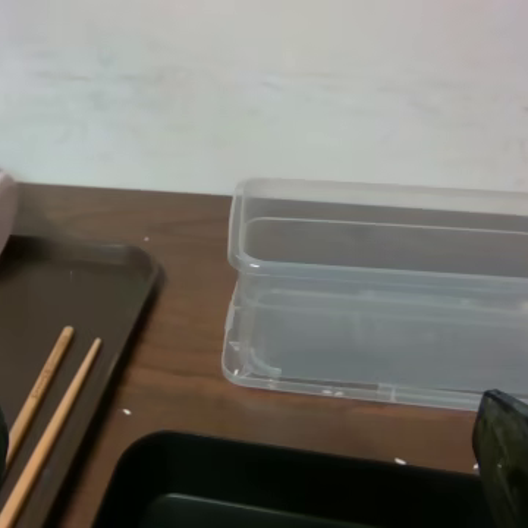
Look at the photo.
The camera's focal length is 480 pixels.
gripper translation to the black tray seen at [191, 481] = 2.2 centimeters left, 14.3 centimeters down and 11.1 centimeters forward
pre-approach fingertip alignment for the wooden chopstick seen at [40, 453] = 11.0 centimeters left and 14.2 centimeters down
end effector to the wooden chopstick seen at [40, 453] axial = 12.9 centimeters
